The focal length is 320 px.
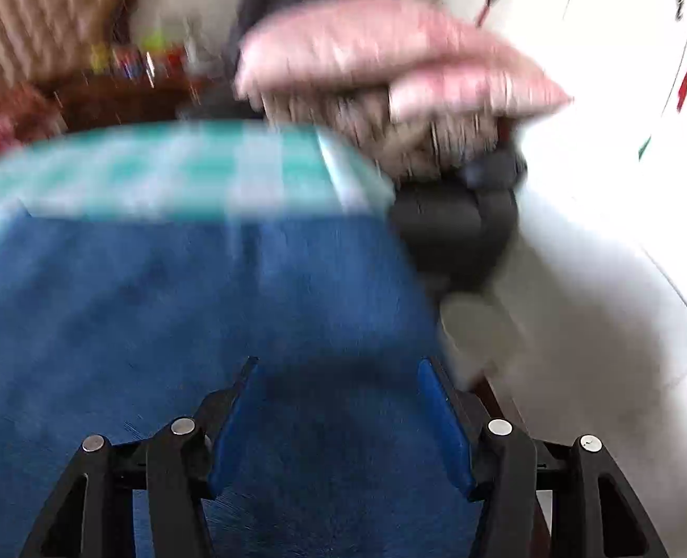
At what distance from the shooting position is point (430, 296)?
2.904 feet

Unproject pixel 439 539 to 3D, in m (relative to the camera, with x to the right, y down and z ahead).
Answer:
(0.037, 0.100, 0.090)

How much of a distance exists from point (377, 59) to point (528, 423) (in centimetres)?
100.9

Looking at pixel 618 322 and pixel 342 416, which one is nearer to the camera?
pixel 342 416

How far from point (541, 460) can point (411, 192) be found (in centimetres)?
70.4

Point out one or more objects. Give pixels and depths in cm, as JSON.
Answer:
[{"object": "pants", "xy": [174, 314], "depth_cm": 14.3}]

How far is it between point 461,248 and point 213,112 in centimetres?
66.2

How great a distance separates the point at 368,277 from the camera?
0.170 meters

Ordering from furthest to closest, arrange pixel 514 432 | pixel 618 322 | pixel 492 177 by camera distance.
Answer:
pixel 492 177 > pixel 618 322 > pixel 514 432

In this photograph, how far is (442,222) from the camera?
0.729m

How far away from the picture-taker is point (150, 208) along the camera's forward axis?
0.263 meters

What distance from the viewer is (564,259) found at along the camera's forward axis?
685 mm

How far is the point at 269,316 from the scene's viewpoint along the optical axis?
0.151 meters

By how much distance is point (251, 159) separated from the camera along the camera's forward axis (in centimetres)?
36.5

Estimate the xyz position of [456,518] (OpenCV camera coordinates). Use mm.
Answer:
(45, 95, 96)

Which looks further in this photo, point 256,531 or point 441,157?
point 441,157

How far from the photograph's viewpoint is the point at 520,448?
0.206 ft

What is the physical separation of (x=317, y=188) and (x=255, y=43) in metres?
0.537
